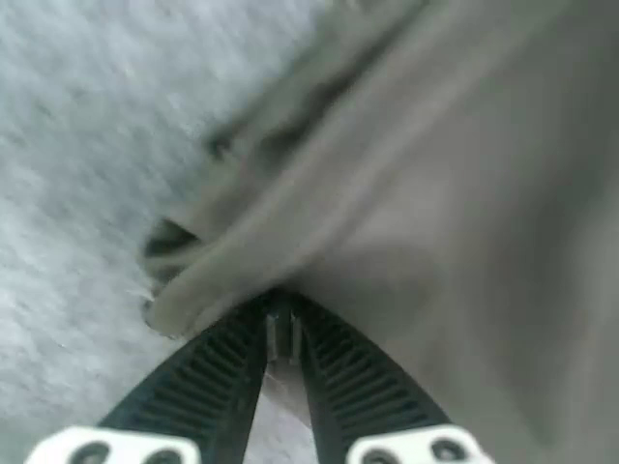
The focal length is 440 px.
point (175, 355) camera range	10.0 cm
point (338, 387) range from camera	9.3 cm
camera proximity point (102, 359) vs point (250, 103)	Point (250, 103)
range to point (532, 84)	13.1 cm
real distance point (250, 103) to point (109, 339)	9.3 cm
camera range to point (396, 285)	14.5 cm
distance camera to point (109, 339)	15.1 cm
